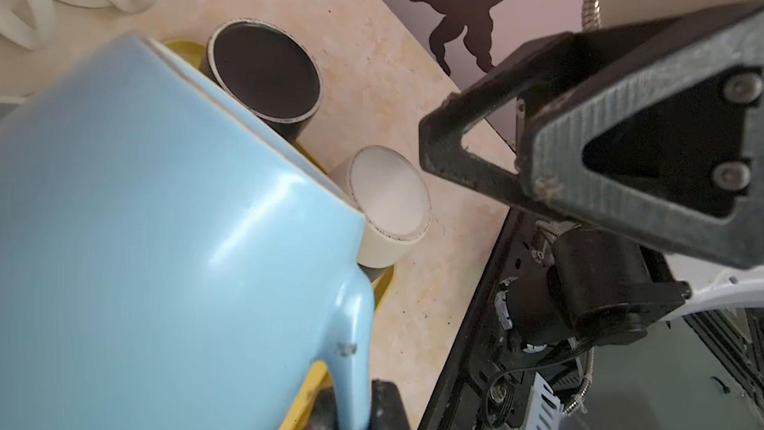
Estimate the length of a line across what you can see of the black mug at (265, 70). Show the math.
Physical size: about 7.8 cm
Edges: (216, 30), (315, 110)
Apparent size = sqrt((315 - 216)^2 + (110 - 30)^2) = 127 px
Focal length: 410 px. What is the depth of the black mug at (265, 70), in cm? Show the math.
Depth = focal length * physical size / apparent size = 410 * 7.8 / 127 = 25.2 cm
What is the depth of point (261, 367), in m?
0.06
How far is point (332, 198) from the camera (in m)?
0.07
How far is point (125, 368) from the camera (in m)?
0.05
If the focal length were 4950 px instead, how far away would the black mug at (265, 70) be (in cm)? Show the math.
Depth = focal length * physical size / apparent size = 4950 * 7.8 / 127 = 304.0 cm
